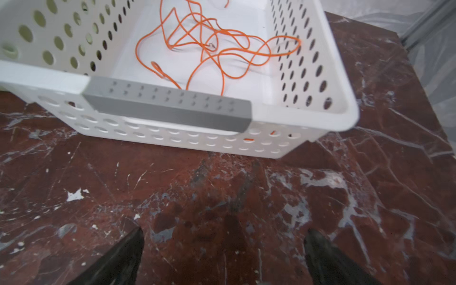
**Question:** lateral/vertical alignment correction for the white basket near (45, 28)
**Answer:** Jog 119mm to the left and 104mm up.

**Question:** Along the gripper's pointing direction, how far is the fingertip plane from the white basket?
**Answer:** Still 62mm.

